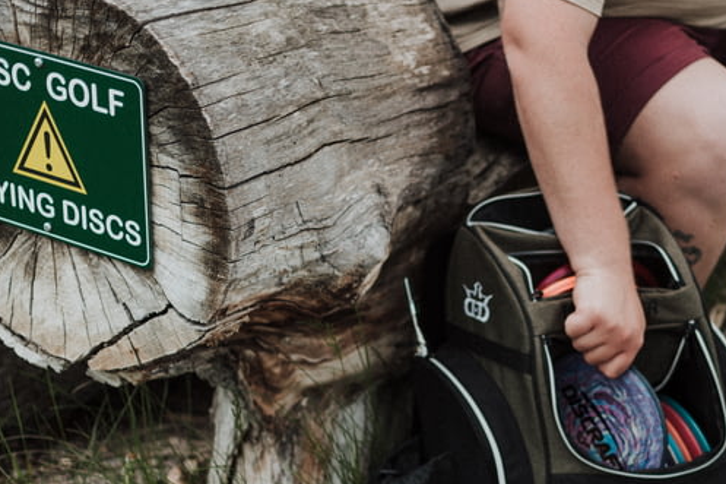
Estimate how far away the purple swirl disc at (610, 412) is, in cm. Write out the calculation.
Edge pixels: (631, 369), (631, 472)
Real span ≈ 18.2 cm
Span in the image = 472 − 369 = 103 px
Focal length ≈ 1380 px
Depth = focal length × real span ÷ span in the image = 1380 × 18.2 ÷ 103 = 243.8 cm
